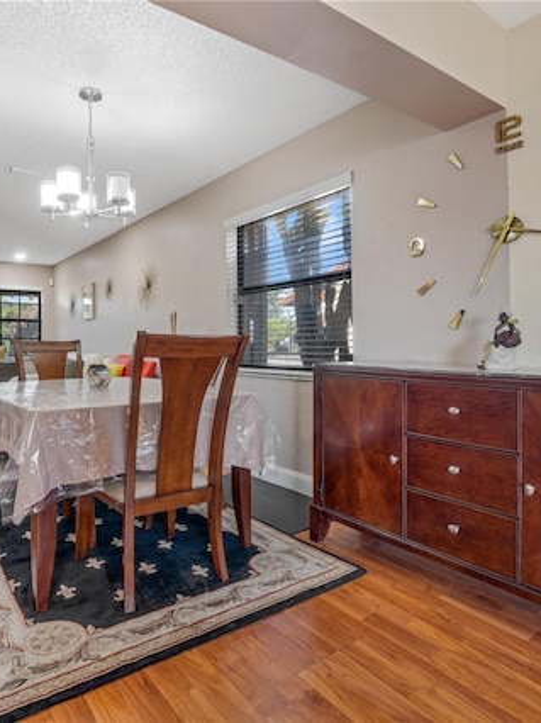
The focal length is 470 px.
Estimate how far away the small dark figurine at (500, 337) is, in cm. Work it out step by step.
Endpoints: (507, 312), (485, 369)
Actual size: about 26.0 cm
Size in the image = sqrt((507 - 485)^2 + (369 - 312)^2) = 61 px
Distance from the camera = focal length * actual size / size in the image = 470 * 26.0 / 61 = 200.3 cm
